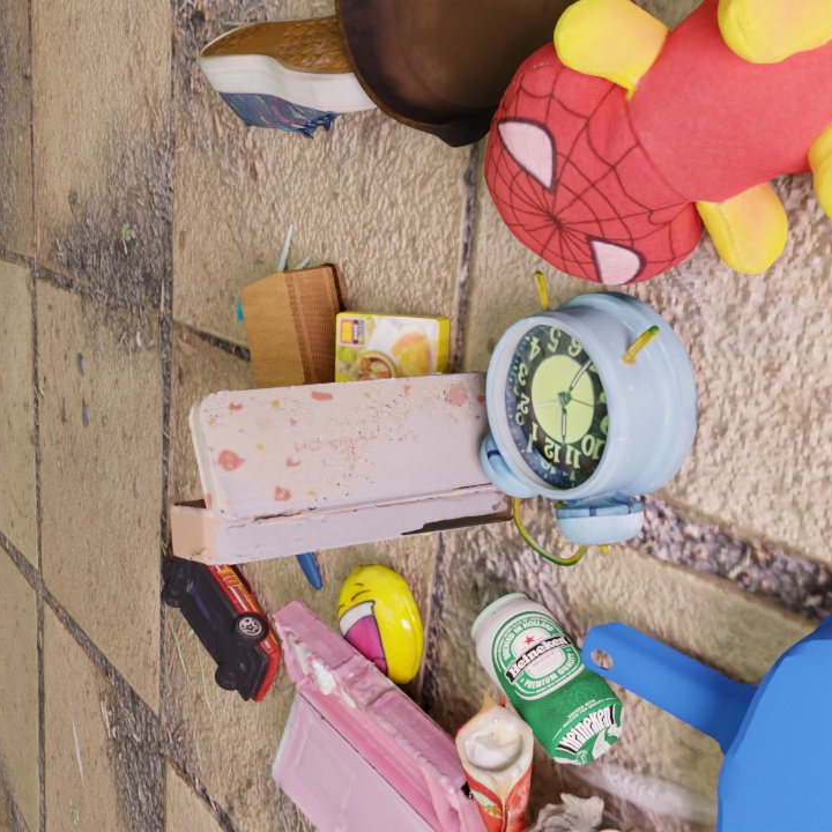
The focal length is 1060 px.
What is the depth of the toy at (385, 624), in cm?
79.4
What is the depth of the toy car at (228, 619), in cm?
102.2
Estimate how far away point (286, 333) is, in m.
0.792
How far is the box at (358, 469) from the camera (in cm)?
64.5
